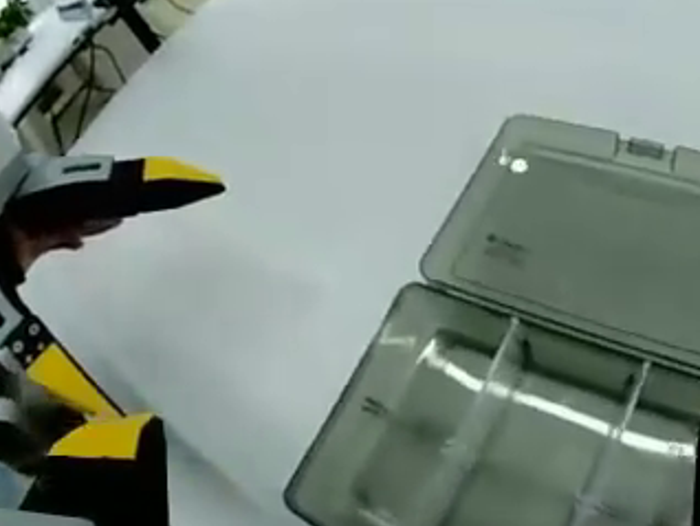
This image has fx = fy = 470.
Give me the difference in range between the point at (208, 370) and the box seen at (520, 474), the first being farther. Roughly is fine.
0.11 m

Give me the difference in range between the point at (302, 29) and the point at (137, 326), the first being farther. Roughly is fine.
0.13 m

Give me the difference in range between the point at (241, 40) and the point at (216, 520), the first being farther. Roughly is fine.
0.29 m

